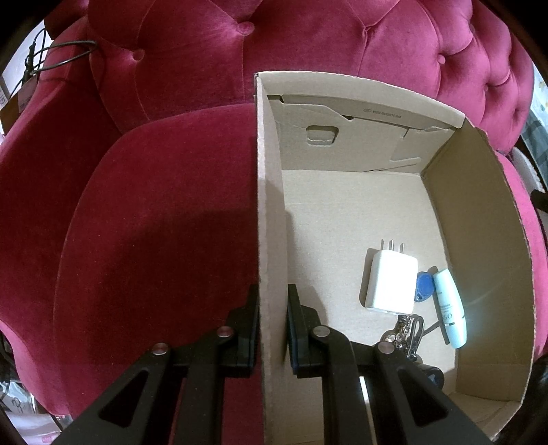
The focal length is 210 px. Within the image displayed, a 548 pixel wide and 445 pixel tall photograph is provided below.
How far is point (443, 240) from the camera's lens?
7.26 inches

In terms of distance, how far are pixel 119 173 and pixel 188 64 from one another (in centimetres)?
19.8

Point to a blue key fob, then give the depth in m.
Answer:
[423,285], 0.161 m

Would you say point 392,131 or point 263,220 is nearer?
point 263,220

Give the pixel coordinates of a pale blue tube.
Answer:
(450, 311)

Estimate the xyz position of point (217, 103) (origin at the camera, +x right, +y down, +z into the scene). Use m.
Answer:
(-0.087, -0.223, 0.297)

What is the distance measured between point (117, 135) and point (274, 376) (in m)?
0.46

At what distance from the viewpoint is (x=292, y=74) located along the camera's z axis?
11.9 centimetres

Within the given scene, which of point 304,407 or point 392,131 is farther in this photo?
point 392,131

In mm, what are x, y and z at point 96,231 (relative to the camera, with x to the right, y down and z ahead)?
(-220, -7, 203)

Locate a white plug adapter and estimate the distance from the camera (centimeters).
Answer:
[390,282], 14.8 centimeters

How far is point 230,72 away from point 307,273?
0.31 metres

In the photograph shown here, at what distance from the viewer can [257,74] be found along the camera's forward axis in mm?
120

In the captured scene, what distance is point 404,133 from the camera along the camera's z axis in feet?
0.52

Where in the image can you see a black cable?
(30, 60)

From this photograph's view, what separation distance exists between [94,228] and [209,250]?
0.17 m

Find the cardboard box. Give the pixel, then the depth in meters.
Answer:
(268,205), 0.088 meters

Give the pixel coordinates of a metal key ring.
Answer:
(407,331)

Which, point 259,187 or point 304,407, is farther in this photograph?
point 304,407

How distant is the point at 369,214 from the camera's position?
199 mm

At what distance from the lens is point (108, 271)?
181 millimetres

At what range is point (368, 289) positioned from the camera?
16.0 centimetres

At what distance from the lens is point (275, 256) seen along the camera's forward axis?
9.0cm
